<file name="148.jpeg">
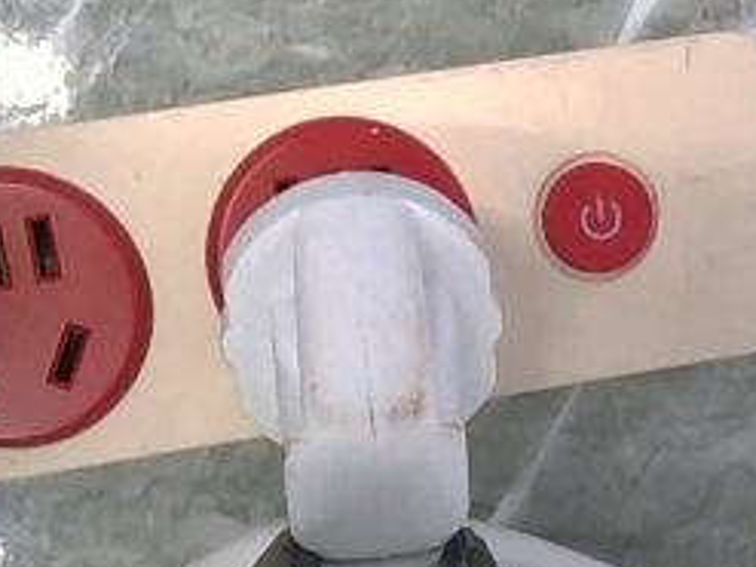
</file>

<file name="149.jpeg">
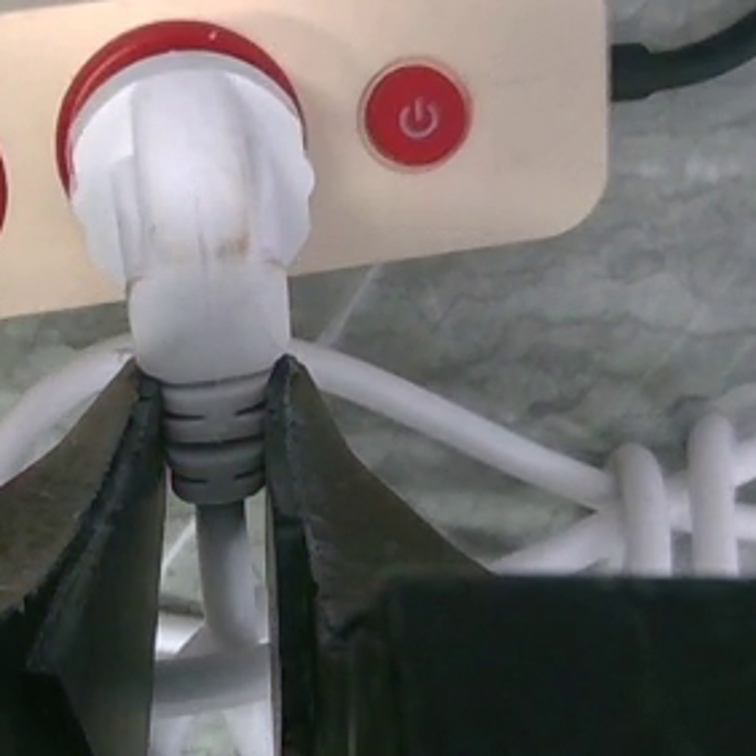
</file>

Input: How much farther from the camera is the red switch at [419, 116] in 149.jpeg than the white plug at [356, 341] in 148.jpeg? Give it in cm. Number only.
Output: 3.0
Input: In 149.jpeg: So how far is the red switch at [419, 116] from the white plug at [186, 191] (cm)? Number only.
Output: 4.6
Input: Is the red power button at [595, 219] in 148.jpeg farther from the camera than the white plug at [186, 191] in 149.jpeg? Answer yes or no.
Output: yes
